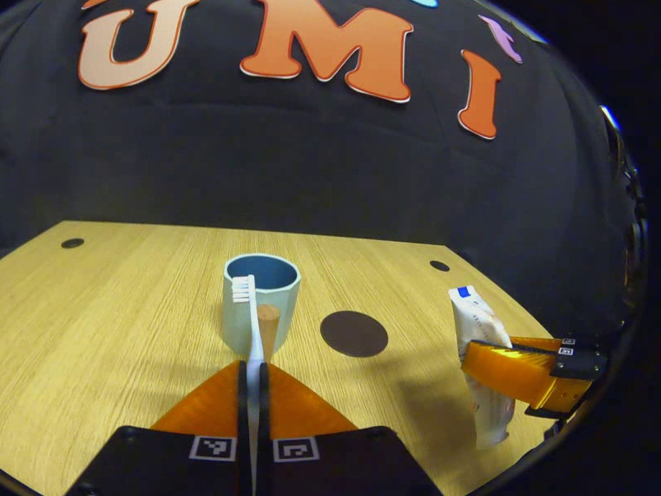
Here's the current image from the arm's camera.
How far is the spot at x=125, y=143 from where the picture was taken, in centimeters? 38.0 cm.
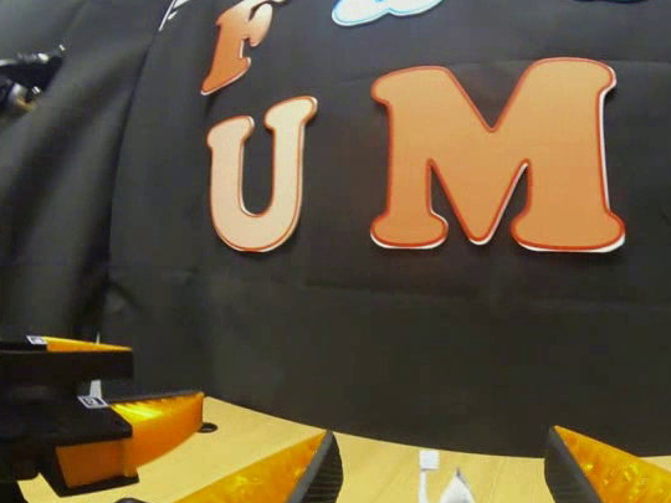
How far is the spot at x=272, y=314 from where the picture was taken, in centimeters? 71.6 cm.
